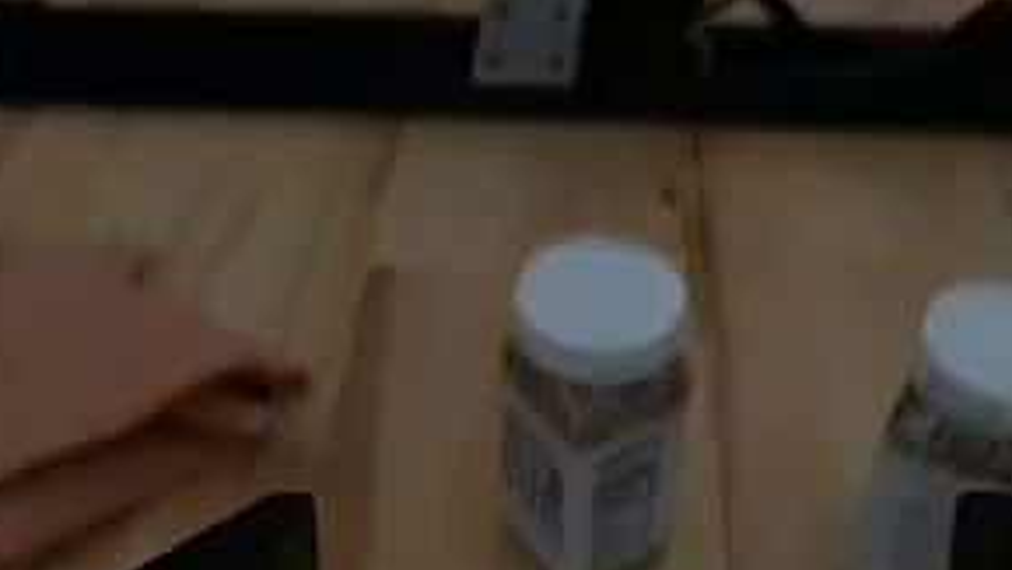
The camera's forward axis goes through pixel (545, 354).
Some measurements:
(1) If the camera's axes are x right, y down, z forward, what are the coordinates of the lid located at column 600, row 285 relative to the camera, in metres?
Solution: [0.015, -0.018, 0.303]
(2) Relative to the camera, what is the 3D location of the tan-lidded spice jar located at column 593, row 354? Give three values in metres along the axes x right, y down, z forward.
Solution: [0.013, 0.001, 0.289]
